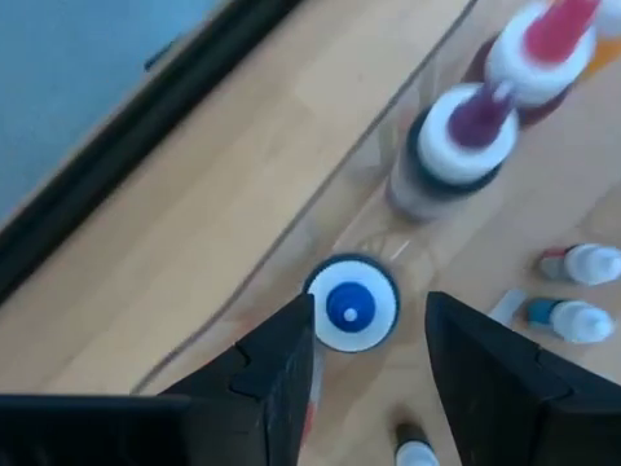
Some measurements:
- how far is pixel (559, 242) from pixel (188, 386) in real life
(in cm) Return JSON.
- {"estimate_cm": 23.3}
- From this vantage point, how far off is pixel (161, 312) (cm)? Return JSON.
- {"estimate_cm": 24.1}
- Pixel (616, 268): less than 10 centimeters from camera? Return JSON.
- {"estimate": false}
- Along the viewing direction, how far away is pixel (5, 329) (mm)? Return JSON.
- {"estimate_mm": 246}
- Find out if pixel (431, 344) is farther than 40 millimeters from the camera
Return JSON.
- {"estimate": true}
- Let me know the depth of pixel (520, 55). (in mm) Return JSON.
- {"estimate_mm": 131}
